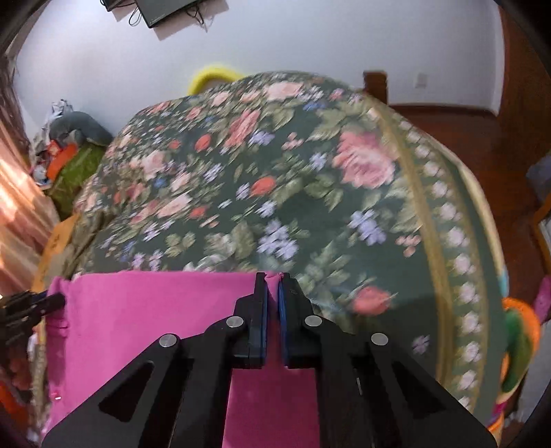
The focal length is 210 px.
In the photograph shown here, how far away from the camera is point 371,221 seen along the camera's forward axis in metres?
0.130

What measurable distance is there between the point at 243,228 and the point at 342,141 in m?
0.114

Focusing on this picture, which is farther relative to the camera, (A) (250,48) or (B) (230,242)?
(A) (250,48)

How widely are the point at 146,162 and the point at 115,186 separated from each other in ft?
0.404

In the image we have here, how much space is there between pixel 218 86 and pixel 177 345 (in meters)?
0.519

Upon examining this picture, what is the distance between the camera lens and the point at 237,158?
0.700 ft

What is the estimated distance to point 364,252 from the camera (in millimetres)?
121

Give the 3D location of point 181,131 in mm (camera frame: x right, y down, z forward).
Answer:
(-168, -184, 345)

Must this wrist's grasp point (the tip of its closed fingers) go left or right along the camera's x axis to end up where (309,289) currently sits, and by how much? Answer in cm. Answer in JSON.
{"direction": "right", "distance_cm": 2.2}

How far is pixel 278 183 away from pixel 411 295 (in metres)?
0.126

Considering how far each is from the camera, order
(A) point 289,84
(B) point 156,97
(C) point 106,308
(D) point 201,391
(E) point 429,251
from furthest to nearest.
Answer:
(B) point 156,97 > (A) point 289,84 > (C) point 106,308 > (E) point 429,251 > (D) point 201,391

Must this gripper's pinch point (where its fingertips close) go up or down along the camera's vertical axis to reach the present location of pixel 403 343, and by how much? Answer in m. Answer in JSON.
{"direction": "down", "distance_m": 0.028}

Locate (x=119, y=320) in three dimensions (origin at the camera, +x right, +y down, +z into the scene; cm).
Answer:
(-11.4, 6.9, 11.9)

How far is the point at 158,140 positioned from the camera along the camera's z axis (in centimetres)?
35.7

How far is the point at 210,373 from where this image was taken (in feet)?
0.169

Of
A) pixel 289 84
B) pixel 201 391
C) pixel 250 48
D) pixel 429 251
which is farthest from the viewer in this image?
pixel 250 48

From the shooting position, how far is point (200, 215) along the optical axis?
6.97 inches

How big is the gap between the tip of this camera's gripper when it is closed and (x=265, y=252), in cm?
2.3

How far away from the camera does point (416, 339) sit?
86mm

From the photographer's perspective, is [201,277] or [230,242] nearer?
[201,277]

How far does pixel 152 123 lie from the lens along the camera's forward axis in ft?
1.303

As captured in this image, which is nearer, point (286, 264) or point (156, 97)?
point (286, 264)

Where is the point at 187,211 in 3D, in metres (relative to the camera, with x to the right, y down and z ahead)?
(-0.078, -0.016, 0.190)

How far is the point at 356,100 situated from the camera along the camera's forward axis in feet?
0.624

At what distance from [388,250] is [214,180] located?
186mm

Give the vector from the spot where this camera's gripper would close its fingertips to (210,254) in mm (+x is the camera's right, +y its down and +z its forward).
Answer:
(-41, -19, 10)

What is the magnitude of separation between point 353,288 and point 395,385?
73 mm
